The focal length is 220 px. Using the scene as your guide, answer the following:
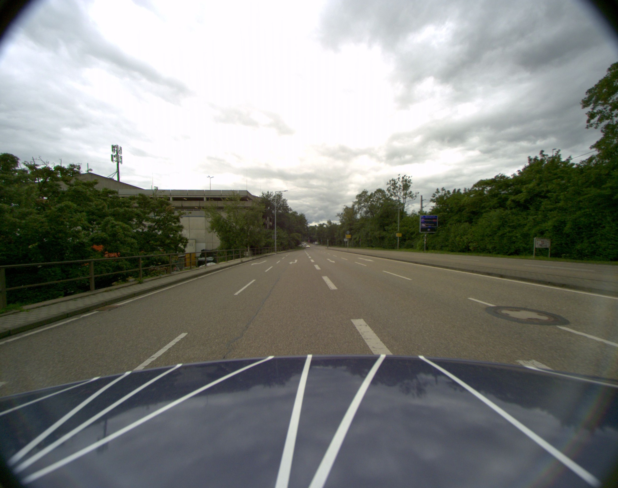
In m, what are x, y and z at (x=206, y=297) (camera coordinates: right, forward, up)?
(-3.45, 7.24, -1.71)

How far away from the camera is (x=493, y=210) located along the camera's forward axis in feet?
66.0

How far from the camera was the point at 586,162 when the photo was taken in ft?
44.1

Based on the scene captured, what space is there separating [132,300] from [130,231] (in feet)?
11.0

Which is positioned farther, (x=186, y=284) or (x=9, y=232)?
(x=186, y=284)

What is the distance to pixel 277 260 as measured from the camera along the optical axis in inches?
935

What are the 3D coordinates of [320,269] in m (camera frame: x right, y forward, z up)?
(0.63, 13.78, -1.46)

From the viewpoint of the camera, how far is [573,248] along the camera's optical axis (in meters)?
14.4

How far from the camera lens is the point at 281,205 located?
65.2m

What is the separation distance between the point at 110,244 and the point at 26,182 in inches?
112

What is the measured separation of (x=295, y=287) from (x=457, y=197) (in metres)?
27.4

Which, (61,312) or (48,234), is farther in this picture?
(48,234)

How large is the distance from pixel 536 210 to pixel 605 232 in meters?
6.05

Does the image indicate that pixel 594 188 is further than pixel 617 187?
Yes

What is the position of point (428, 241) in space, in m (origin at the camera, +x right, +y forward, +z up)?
(16.79, 30.80, 0.62)

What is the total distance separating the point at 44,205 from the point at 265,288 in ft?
28.7

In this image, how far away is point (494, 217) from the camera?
19.7m

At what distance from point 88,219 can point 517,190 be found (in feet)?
104

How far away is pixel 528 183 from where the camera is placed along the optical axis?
21202 mm

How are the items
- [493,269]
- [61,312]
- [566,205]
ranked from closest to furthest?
[61,312], [493,269], [566,205]

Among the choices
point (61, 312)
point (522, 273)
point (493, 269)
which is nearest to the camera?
point (61, 312)

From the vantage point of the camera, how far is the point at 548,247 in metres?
15.7

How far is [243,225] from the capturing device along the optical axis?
83.2ft
